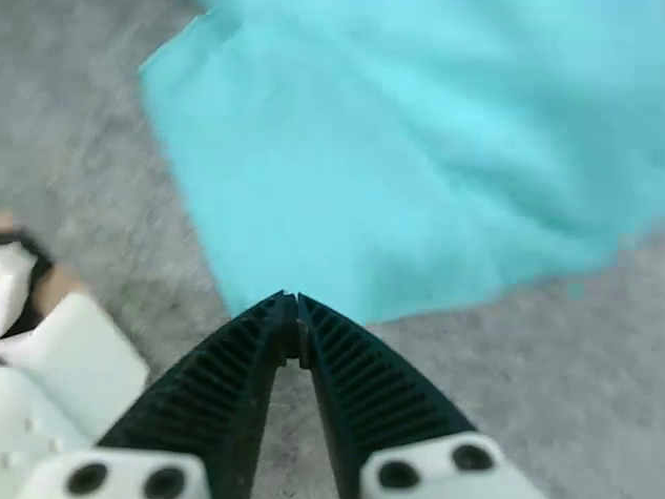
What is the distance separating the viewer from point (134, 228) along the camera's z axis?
17.7 centimetres

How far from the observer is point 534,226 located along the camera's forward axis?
7.76 inches

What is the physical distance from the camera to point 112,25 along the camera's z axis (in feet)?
0.491

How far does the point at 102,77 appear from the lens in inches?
6.12

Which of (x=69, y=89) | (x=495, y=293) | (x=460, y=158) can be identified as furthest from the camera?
(x=495, y=293)

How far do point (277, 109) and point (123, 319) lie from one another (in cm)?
10.3

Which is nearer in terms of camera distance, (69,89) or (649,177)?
(69,89)

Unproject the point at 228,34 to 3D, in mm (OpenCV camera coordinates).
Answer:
(-34, -70, 155)

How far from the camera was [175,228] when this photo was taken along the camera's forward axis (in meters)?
0.179

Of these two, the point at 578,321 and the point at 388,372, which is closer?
the point at 388,372

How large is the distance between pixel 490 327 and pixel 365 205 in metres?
0.085

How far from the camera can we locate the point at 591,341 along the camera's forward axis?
228 millimetres

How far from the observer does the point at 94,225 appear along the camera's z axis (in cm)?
17.5

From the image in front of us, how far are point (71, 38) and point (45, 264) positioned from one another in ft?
0.267

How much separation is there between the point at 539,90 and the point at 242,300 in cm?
13.8

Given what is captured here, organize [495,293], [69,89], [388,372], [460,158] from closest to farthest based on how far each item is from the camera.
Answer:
[388,372], [69,89], [460,158], [495,293]

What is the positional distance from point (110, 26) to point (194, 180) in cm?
5.4

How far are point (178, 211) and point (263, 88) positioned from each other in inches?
2.15

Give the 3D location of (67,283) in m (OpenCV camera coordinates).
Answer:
(-0.101, 0.013, 0.182)

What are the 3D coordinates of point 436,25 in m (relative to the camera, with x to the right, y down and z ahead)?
(0.035, -0.075, 0.161)

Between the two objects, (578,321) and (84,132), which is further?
(578,321)

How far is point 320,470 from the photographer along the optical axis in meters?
0.242

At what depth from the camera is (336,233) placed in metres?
0.188
